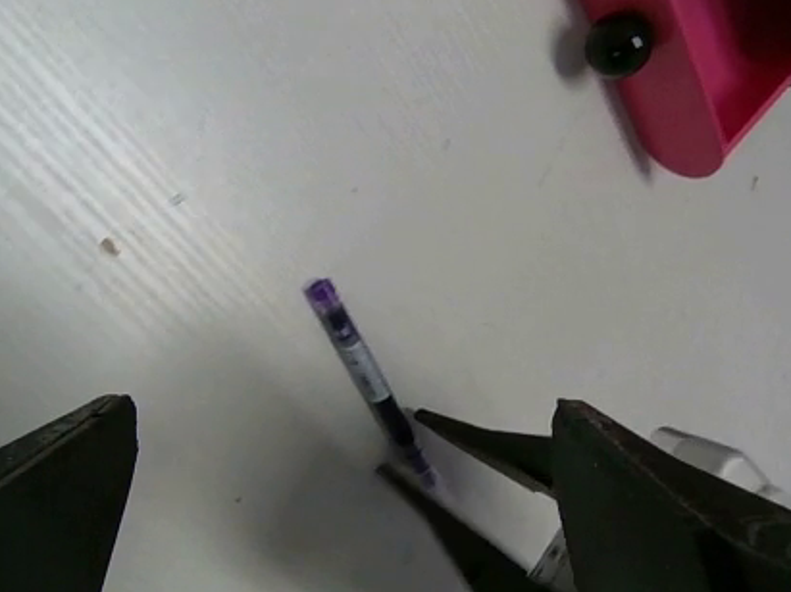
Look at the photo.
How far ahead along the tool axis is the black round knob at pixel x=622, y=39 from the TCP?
9.4 inches
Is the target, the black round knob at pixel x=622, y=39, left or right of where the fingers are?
Right
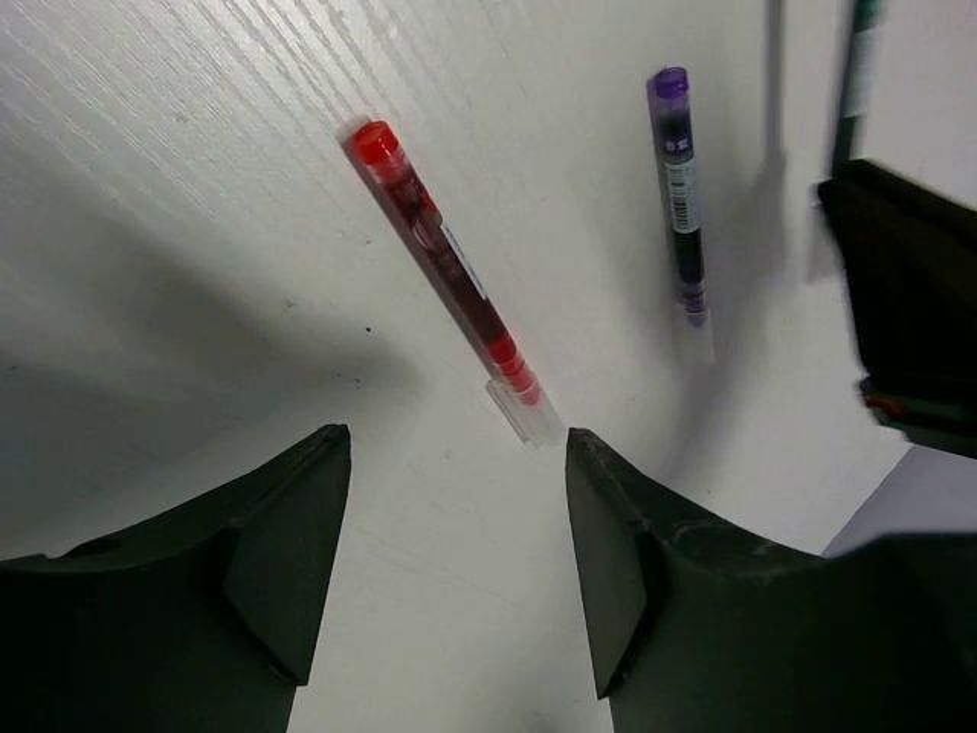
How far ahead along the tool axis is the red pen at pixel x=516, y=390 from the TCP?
1.8 inches
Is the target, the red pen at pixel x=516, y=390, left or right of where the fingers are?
Right
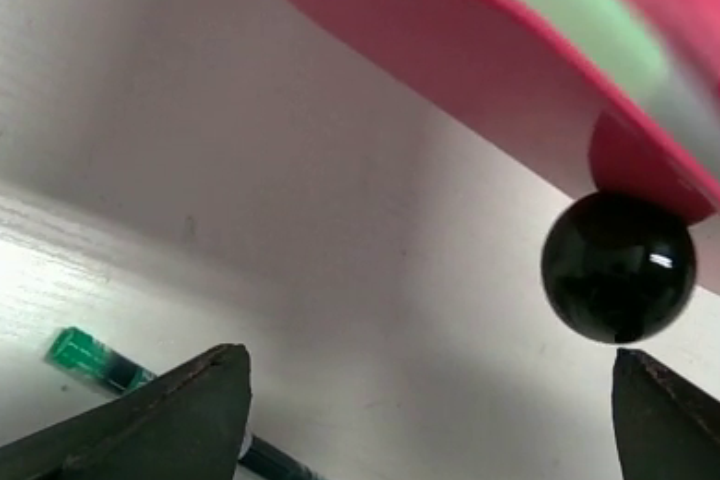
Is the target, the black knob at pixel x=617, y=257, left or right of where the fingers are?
Right
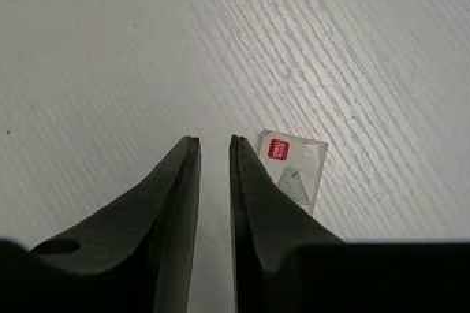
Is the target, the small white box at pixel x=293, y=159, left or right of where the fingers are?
Right
